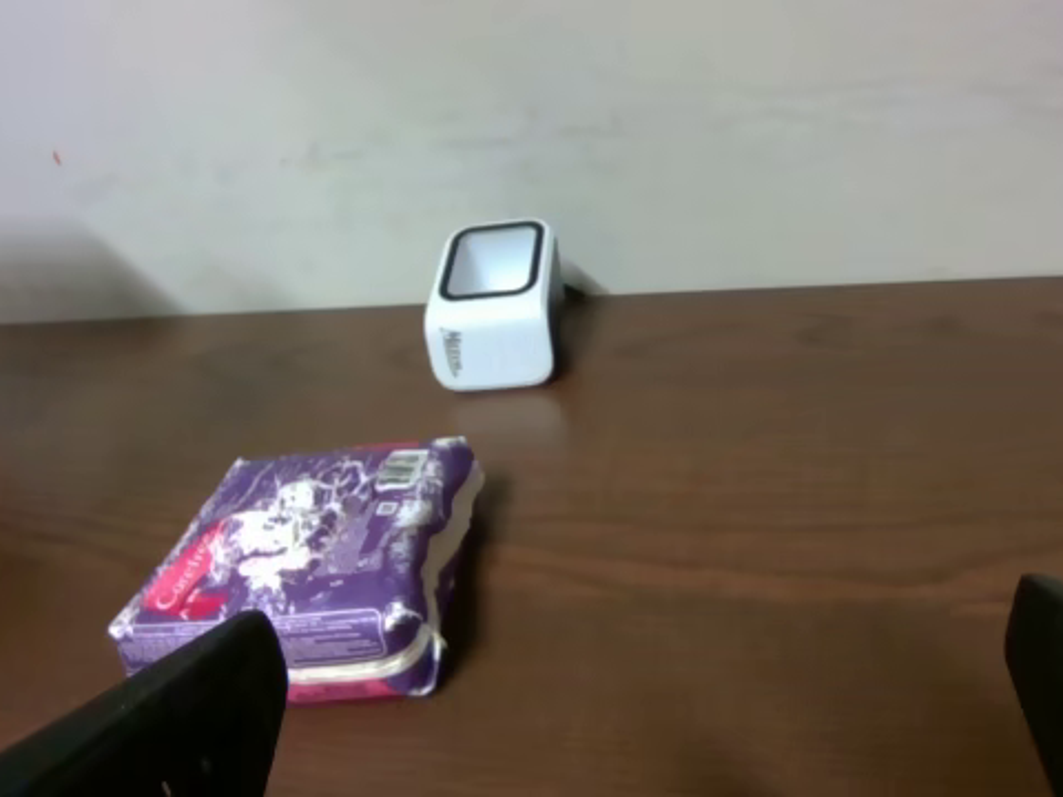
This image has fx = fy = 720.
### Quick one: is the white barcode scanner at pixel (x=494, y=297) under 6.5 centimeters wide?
No

